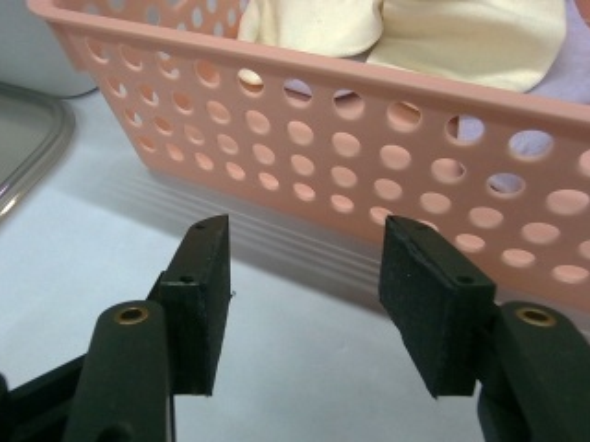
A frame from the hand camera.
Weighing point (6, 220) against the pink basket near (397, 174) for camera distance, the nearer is the pink basket near (397, 174).
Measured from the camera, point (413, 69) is two hundred three millimetres away.
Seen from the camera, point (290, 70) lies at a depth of one hundred six millimetres.
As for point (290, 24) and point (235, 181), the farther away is point (290, 24).
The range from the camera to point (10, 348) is one hundred forty-four millimetres.
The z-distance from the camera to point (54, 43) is one hundred ninety-eight millimetres.
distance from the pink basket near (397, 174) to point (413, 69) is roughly one hundred five millimetres
